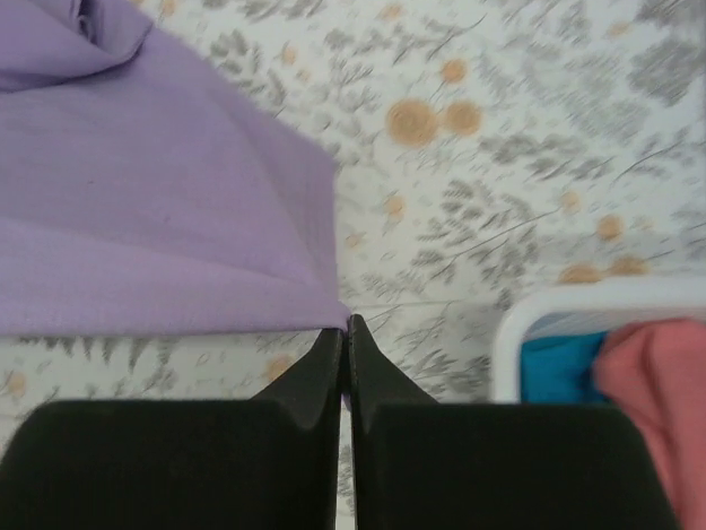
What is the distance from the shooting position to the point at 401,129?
1.121 feet

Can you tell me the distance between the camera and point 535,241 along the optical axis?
13.40 inches

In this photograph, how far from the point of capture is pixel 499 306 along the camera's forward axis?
1.094ft

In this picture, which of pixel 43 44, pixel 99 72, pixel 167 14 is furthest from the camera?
pixel 167 14

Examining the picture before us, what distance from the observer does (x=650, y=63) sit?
362mm

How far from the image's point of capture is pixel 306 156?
323 millimetres

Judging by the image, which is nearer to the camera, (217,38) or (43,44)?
(43,44)

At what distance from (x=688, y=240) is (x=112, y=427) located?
42.6cm

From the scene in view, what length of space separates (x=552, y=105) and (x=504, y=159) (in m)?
0.062

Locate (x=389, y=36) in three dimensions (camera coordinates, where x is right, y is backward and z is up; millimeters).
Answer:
(28, -348, 179)

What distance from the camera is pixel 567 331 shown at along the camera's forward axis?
283mm

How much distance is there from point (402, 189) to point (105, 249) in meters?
0.206

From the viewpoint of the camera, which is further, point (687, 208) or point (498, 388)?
point (687, 208)

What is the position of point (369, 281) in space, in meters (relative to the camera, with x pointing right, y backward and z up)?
(0.012, -0.328, -0.013)

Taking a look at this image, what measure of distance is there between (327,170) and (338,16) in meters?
0.126

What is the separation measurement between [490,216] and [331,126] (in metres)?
0.140

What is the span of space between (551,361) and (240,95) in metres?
0.281

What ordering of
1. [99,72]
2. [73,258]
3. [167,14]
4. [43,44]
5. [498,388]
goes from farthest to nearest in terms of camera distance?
[167,14]
[99,72]
[43,44]
[73,258]
[498,388]

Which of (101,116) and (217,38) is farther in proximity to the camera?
(217,38)

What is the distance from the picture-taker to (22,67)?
0.953ft

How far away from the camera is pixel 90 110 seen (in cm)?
30.2

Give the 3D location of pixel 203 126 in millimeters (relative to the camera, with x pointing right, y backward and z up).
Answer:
(-100, -296, 93)

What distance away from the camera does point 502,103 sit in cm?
35.0
